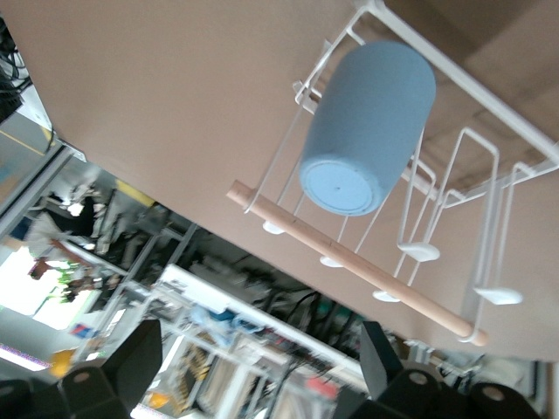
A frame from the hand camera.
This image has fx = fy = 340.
Report the distance the light-blue cup at (367, 132) lies ahead of the fingertips along the gripper's heading. Measure in inches.
=> 1.4 in
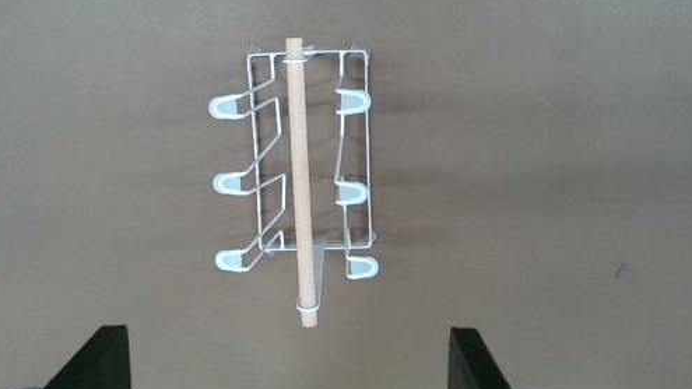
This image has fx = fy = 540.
Report the distance the cup holder at (298, 171) lies ahead of the fingertips along the gripper's heading. Measure in inches.
=> 11.3 in
